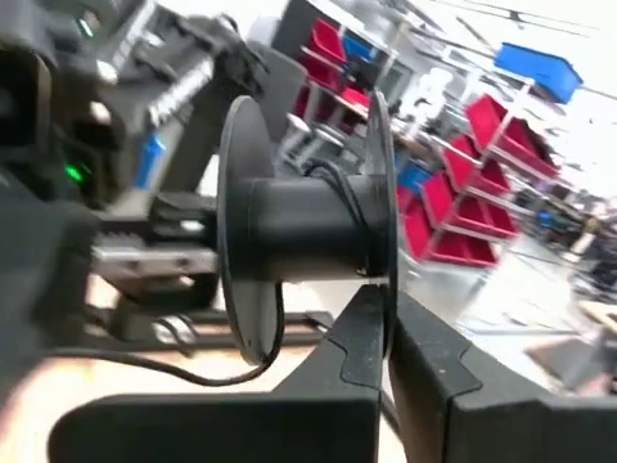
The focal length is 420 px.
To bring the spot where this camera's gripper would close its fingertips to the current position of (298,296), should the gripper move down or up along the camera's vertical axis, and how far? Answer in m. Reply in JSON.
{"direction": "down", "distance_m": 0.116}

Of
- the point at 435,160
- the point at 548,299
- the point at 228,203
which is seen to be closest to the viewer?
the point at 228,203

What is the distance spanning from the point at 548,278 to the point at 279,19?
411.8 cm

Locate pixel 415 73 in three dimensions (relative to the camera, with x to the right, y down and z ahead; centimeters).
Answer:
(128.9, -188.4, 486.9)

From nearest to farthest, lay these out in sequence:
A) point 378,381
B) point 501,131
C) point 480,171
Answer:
point 378,381 → point 501,131 → point 480,171

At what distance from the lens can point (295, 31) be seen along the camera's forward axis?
14.118ft

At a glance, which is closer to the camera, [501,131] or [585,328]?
[501,131]

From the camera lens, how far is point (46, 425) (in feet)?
1.463

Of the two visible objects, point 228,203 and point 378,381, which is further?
point 228,203

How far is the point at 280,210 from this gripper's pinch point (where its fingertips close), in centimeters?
4.0

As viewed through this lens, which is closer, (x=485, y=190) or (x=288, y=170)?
(x=485, y=190)

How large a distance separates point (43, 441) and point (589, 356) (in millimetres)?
2767

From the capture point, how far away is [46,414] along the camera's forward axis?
0.455 metres

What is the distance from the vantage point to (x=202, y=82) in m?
0.403

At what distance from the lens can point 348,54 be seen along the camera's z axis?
455.0cm

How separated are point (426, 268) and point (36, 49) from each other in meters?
3.319

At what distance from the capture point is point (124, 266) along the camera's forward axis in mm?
174

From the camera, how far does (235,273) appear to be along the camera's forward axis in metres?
0.108

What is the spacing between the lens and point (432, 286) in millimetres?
3531

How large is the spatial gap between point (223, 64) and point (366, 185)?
0.347 metres

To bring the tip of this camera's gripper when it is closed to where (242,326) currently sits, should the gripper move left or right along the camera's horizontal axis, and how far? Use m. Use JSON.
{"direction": "left", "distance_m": 0.037}

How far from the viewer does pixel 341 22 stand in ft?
15.043

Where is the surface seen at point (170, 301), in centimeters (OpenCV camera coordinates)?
(-6.1, 3.1, 19.0)

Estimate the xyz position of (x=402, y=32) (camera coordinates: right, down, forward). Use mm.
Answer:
(1134, -2376, 4875)

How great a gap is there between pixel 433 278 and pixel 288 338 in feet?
10.561

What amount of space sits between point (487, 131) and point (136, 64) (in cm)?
296.6

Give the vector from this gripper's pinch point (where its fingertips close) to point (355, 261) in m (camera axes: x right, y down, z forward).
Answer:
(-0.007, -0.010, 0.011)
